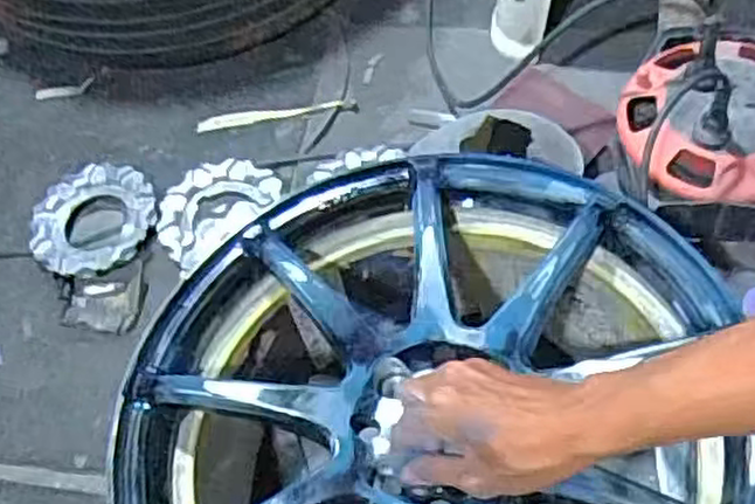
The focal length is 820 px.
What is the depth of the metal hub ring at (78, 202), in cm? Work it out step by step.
Edge pixels: (29, 222), (156, 222)
Actual span ≈ 13.8 cm
Span in pixels = 156 - 29 = 127 px
Distance from the camera = focal length · actual span / span in pixels = 820 · 13.8 / 127 = 89.1 cm
